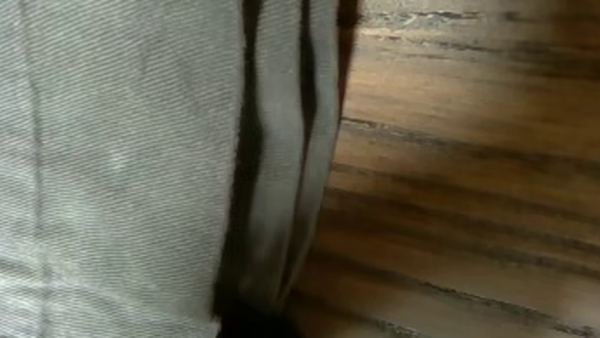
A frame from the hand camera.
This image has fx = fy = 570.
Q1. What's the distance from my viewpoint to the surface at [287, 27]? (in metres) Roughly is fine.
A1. 0.07 m

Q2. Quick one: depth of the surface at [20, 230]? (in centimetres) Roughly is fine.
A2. 10 cm

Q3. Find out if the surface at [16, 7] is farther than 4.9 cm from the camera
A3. yes

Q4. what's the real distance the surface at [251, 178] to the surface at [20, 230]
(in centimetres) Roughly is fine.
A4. 5 cm

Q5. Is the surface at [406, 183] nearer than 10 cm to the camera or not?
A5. yes

